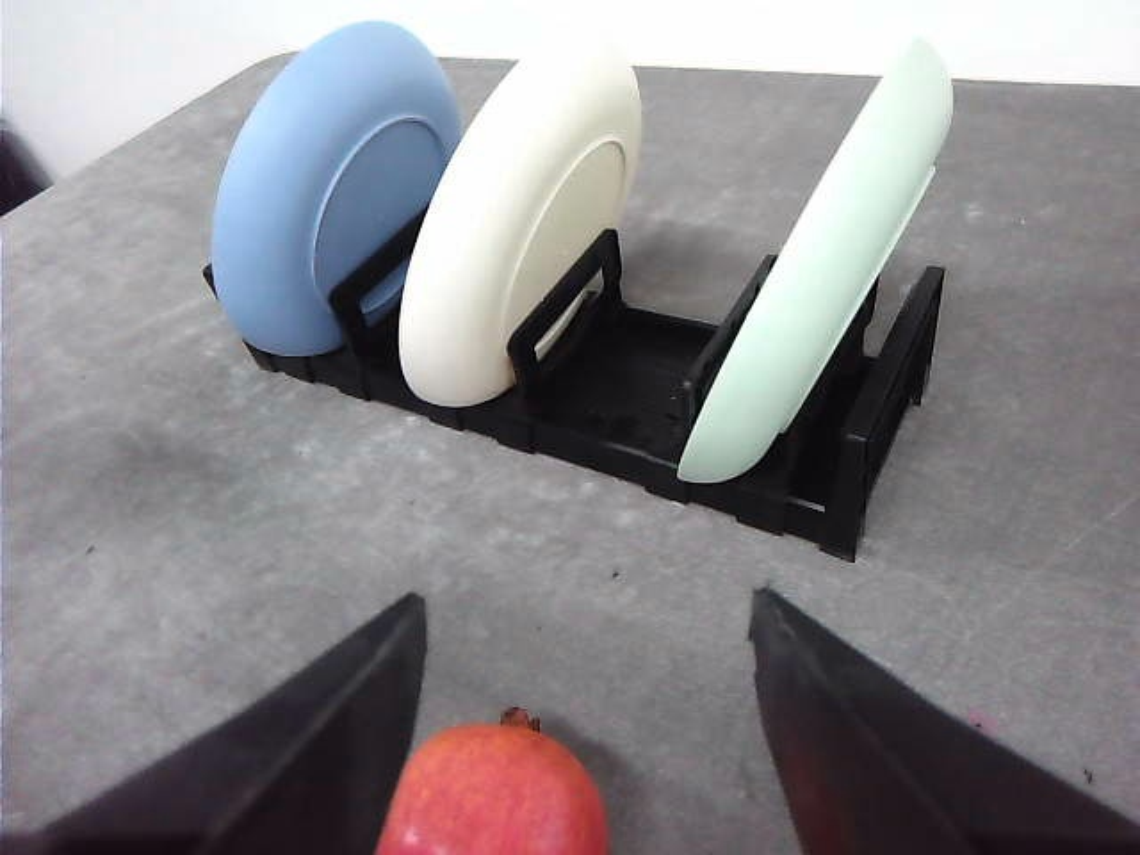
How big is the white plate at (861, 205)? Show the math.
Real size ≈ 17.1 cm
Edges: (703, 482), (942, 65)
Size in pixels = √((942 - 703)² + (482 - 65)²) = 481 px
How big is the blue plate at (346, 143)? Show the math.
Real size ≈ 18.3 cm
Edges: (236, 326), (414, 36)
Size in pixels = √((414 - 236)² + (326 - 36)²) = 340 px
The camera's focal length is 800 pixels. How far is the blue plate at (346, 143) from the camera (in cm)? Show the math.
Distance = focal length · real size / size in pixels = 800 · 18.3 / 340 = 43.1 cm
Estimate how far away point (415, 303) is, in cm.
34.7
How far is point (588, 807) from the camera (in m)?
0.254
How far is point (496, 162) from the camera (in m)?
0.323
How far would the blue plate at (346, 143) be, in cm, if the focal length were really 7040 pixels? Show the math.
Distance = focal length · real size / size in pixels = 7040 · 18.3 / 340 = 378.9 cm
